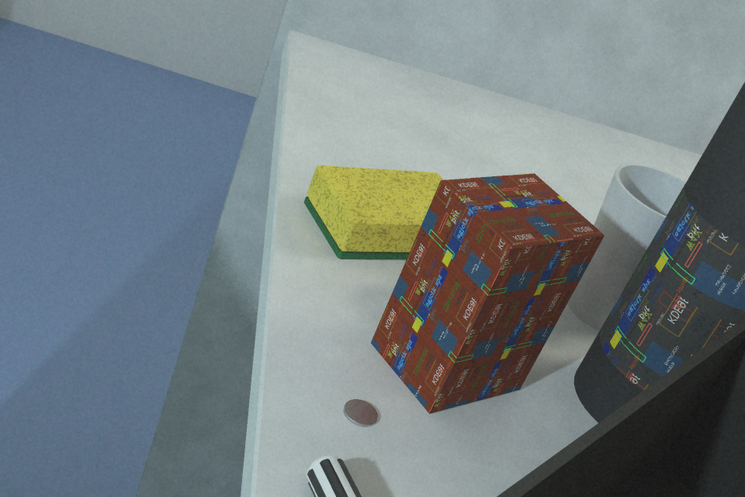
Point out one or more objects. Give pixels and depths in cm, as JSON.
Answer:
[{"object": "box", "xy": [483, 288], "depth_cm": 56.6}, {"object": "coin", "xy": [360, 412], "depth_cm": 59.0}]

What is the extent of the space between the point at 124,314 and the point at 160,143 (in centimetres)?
70.1

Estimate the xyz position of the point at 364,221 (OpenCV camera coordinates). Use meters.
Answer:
(-0.006, -0.018, 0.703)

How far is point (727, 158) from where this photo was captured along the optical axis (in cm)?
57.3

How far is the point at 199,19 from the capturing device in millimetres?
2869

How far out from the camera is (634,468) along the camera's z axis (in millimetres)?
580

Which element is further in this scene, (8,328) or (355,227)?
(8,328)

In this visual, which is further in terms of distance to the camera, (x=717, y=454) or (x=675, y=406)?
(x=717, y=454)

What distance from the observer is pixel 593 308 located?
0.746m

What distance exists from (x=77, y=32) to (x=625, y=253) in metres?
2.481

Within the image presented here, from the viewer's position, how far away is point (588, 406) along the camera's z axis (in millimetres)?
666

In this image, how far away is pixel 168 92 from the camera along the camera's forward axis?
2.840 m

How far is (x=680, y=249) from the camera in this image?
0.601 metres

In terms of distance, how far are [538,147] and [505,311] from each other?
1.420 ft

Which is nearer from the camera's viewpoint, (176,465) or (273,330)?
(273,330)

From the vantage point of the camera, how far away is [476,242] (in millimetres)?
567

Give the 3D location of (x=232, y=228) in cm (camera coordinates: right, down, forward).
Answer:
(-15.7, -2.2, 115.2)

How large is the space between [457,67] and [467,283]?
1.709 feet
